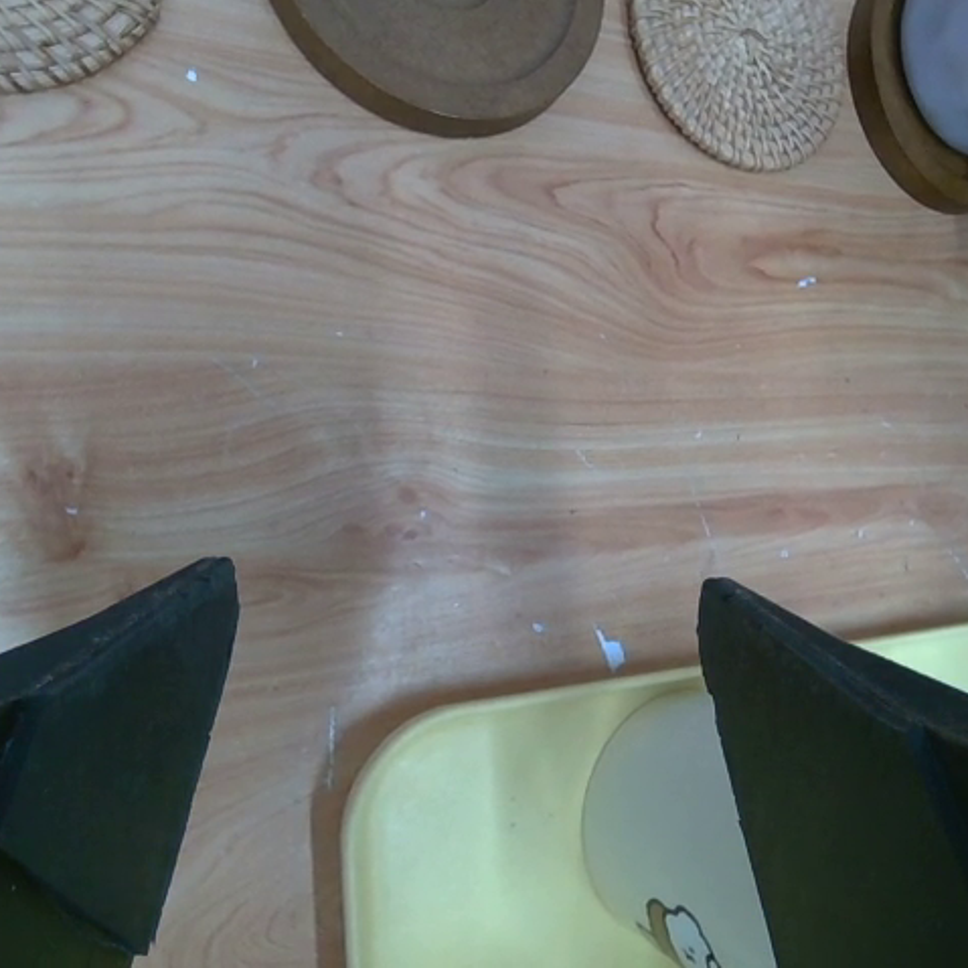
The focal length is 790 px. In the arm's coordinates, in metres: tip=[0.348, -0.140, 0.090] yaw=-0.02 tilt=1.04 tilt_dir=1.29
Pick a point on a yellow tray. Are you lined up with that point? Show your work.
Yellow tray: at (462, 827)
Spot straight below the gripper: (355, 584)
Error right in the image ≈ 0.034 m
Error up in the image ≈ -0.069 m
Image right, in the arm's axes = (cos(yaw), sin(yaw)) = (cos(-0.02), sin(-0.02)) = (1.000, -0.020)
Image up, in the arm's axes = (-sin(yaw), cos(yaw)) = (0.020, 1.000)
Move = error right × image right + error up × image up = 0.034 × (1.000, -0.020) + (-0.069) × (0.020, 1.000) = (0.033, -0.070) m
New position = tip + move = (0.348, -0.140) + (0.033, -0.070) = (0.381, -0.210) m
Distance to move = √(0.033² + (-0.070)²) = 0.077 m
Lined up (within 0.02 m)? 0.077 ≥ 0.02, so no
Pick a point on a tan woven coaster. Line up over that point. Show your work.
Tan woven coaster: at (742, 67)
Spot straight below the gripper: (355, 584)
Error right in the image ≈ 0.131 m
Error up in the image ≈ 0.187 m
Image right, in the arm's axes = (cos(yaw), sin(yaw)) = (cos(-0.02), sin(-0.02)) = (1.000, -0.020)
Image up, in the arm's axes = (-sin(yaw), cos(yaw)) = (0.020, 1.000)
Move = error right × image right + error up × image up = 0.131 × (1.000, -0.020) + 0.187 × (0.020, 1.000) = (0.135, 0.184) m
New position = tip + move = (0.348, -0.140) + (0.135, 0.184) = (0.483, 0.044) m
Distance to move = √(0.135² + 0.184²) = 0.228 m
Already lined up (within 0.02 m)? 0.228 ≥ 0.02, so no
